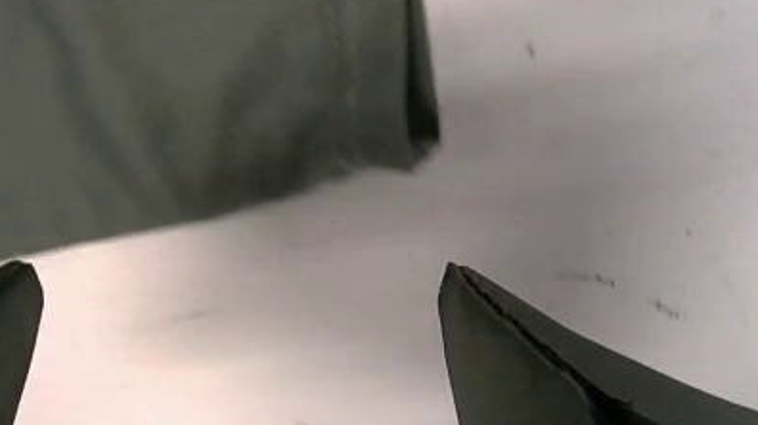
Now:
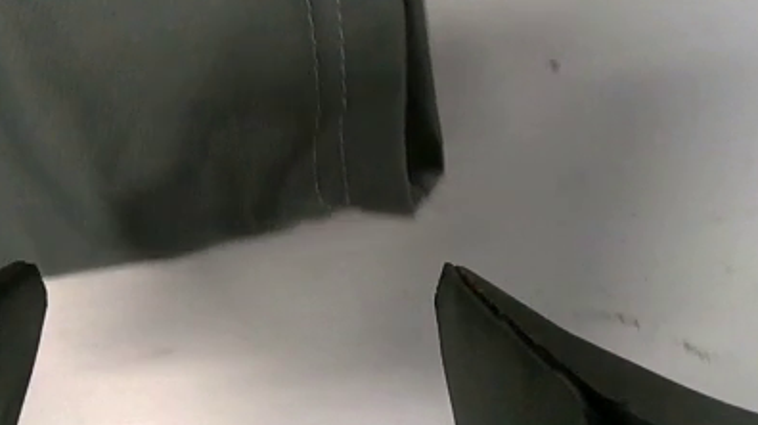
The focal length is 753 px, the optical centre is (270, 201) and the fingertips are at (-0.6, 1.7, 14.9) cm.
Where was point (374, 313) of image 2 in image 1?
[382, 272]
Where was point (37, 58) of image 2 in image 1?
[107, 46]
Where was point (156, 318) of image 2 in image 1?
[191, 281]
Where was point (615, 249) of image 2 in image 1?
[591, 214]
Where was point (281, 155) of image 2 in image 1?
[305, 125]
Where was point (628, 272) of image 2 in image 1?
[603, 236]
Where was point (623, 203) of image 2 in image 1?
[595, 172]
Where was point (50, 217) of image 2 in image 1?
[109, 183]
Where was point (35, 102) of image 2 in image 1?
[102, 83]
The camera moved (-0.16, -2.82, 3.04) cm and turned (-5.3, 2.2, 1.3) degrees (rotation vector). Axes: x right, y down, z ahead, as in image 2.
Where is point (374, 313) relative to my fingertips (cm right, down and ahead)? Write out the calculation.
Same point in image 1: (382, 272)
Lens distortion: small
With the camera's turn undone = (382, 272) rotated by (5.3, -2.2, -1.3) degrees = (353, 200)
Disparity in y = 200 - 313 = -113 px
Pixels from centre = 200 - 201 = -1 px
Depth = (focal length * move down - pixels from centre * move ahead) / disparity = (753 * (-2.82) - (-1) * 3.04) / (-113) = (-2123.46 - (-3.04)) / (-113) = -2120.42 / (-113) = 18.8 cm
Right of the camera = (x - centre x) * depth / focal length = (374 - 270) * 18.8 / 753 = 2.6 cm
Down from the camera = (y - centre y) * depth / focal length = (313 - 201) * 18.8 / 753 = 2.8 cm
Offset = (right, down, depth) - fingertips = (2.6, 2.8, 18.8) - (-0.6, 1.7, 14.9) = (3.2, 1.1, 3.9) cm
Is that point where the fingertips would close? no
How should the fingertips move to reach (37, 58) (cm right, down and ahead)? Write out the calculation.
Same point in image 1: (107, 46)
Lens distortion: small
With the camera's turn undone = (107, 46) rotated by (5.3, -2.2, -1.3) degrees = (68, -26)
Disparity in y = -26 - 58 = -84 px
Pixels from centre = -26 - 201 = -227 px
Depth = (focal length * move down - pixels from centre * move ahead) / disparity = (753 * (-2.82) - (-227) * 3.04) / (-84) = (-2123.46 - (-690.08)) / (-84) = -1433.38 / (-84) = 17.1 cm
Right of the camera = (x - centre x) * depth / focal length = (37 - 270) * 17.1 / 753 = -5.3 cm
Down from the camera = (y - centre y) * depth / focal length = (58 - 201) * 17.1 / 753 = -3.2 cm
Offset = (right, down, depth) - fingertips = (-5.3, -3.2, 17.1) - (-0.6, 1.7, 14.9) = (-4.7, -4.9, 2.2) cm
Is that point where the fingertips would close? no
